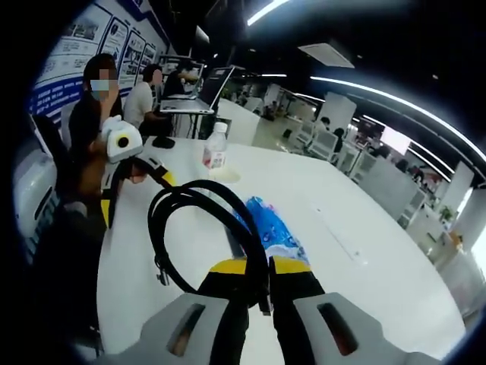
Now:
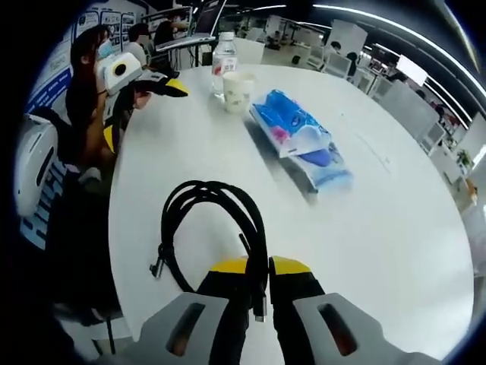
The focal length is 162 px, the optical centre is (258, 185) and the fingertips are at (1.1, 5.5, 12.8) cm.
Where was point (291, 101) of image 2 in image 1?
[268, 209]
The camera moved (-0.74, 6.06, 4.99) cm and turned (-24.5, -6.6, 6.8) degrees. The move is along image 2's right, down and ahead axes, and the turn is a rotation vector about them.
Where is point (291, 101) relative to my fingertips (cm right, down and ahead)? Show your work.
Same point in image 1: (268, 209)
Lens distortion: too large to triangulate
Depth ≈ 24.0 cm
Right of the camera ≈ 5.6 cm
Down from the camera ≈ -14.1 cm
From the fingertips = (right, down, depth) - fingertips = (5.6, -14.1, 24.0) - (1.1, 5.5, 12.8) = (4.5, -19.6, 11.2) cm
Between the fingers? no
